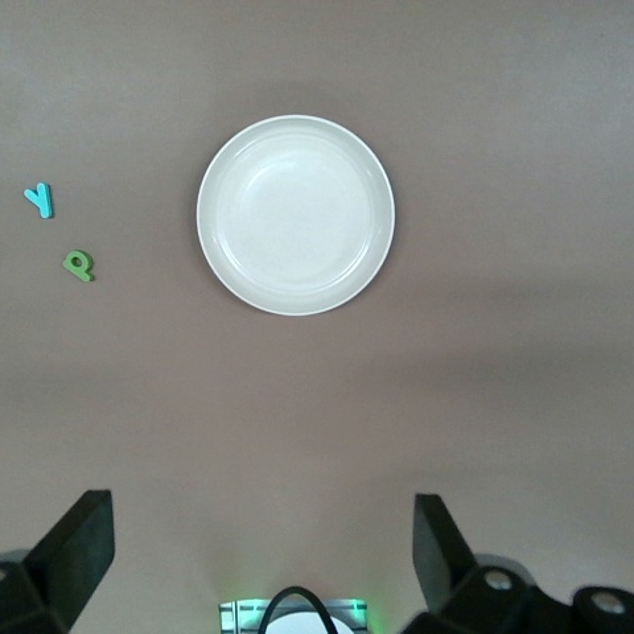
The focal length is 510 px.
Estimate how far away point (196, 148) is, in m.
0.51
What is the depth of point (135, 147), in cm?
51.3
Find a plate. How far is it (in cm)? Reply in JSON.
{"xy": [296, 208], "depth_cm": 52.7}
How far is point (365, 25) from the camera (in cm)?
48.4
